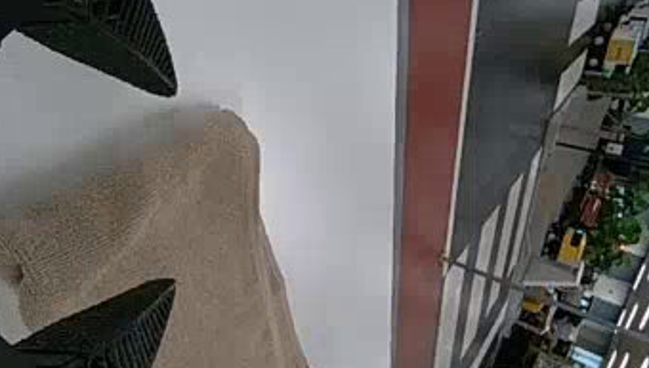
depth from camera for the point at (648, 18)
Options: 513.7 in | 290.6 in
290.6 in
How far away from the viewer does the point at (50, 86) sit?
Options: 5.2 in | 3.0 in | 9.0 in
9.0 in
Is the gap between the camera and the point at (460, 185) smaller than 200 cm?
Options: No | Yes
No
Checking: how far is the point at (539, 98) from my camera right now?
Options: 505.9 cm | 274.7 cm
505.9 cm
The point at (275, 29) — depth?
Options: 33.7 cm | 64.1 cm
33.7 cm
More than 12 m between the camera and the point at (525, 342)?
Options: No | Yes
No
